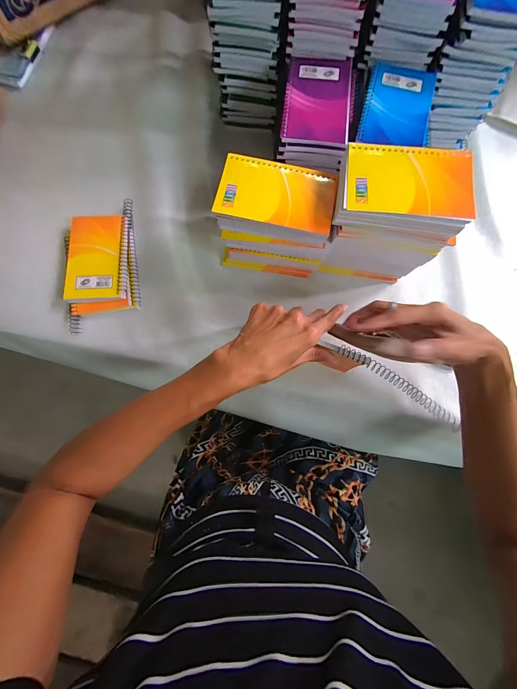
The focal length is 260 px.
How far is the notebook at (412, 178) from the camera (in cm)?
27.3
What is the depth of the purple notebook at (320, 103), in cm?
33.0
